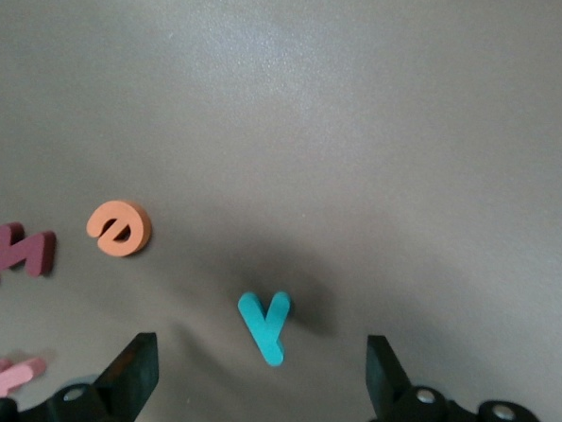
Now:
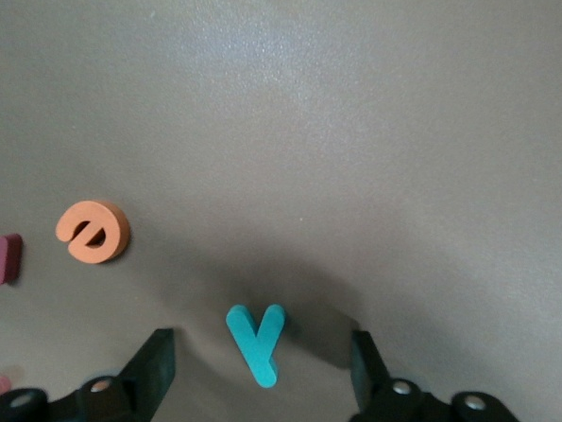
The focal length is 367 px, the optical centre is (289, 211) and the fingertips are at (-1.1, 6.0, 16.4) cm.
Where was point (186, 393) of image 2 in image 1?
[201, 371]
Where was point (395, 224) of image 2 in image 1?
[388, 219]
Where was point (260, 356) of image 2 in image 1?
[268, 338]
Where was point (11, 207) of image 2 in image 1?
[46, 207]
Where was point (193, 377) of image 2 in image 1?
[207, 356]
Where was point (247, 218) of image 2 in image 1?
[256, 215]
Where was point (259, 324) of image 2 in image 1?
[267, 309]
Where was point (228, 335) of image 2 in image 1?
[239, 319]
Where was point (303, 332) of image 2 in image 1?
[307, 315]
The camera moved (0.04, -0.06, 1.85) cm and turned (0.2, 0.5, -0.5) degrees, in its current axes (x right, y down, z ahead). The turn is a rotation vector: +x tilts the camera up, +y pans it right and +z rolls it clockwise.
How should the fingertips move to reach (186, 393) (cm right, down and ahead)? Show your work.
In image 1: (201, 371)
Lens distortion: small
With the camera's turn undone = (201, 371) rotated by (-0.2, -0.5, 0.5) degrees = (196, 372)
Parallax in y = 372 - 393 = -21 px
Pixels from centre = 372 - 211 = 161 px
Depth = (focal length * move down - pixels from centre * move ahead) / parallax = (367 * (-0.06) - 161 * 1.85) / (-21) = (-22.02 - 297.85) / (-21) = -319.87 / (-21) = 15.2 cm
Right of the camera = (x - centre x) * depth / focal length = (186 - 289) * 15.2 / 367 = -4.3 cm
Down from the camera = (y - centre y) * depth / focal length = (393 - 211) * 15.2 / 367 = 7.5 cm
Offset = (right, down, depth) - fingertips = (-4.3, 7.5, 15.2) - (-1.1, 6.0, 16.4) = (-3.2, 1.5, -1.2) cm
If I closed now, would that point be between the fingertips? maybe
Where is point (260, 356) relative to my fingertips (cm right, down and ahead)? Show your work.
In image 1: (268, 338)
Lens distortion: small
With the camera's turn undone = (268, 338) rotated by (-0.2, -0.5, 0.5) degrees = (264, 339)
Parallax in y = 339 - 356 = -17 px
Pixels from centre = 339 - 211 = 128 px
Depth = (focal length * move down - pixels from centre * move ahead) / parallax = (367 * (-0.06) - 128 * 1.85) / (-17) = (-22.02 - 236.8) / (-17) = -258.82 / (-17) = 15.2 cm
Right of the camera = (x - centre x) * depth / focal length = (260 - 289) * 15.2 / 367 = -1.2 cm
Down from the camera = (y - centre y) * depth / focal length = (356 - 211) * 15.2 / 367 = 6.0 cm
Offset = (right, down, depth) - fingertips = (-1.2, 6.0, 15.2) - (-1.1, 6.0, 16.4) = (-0.1, 0.0, -1.2) cm
If I closed now, would that point be between the fingertips? yes
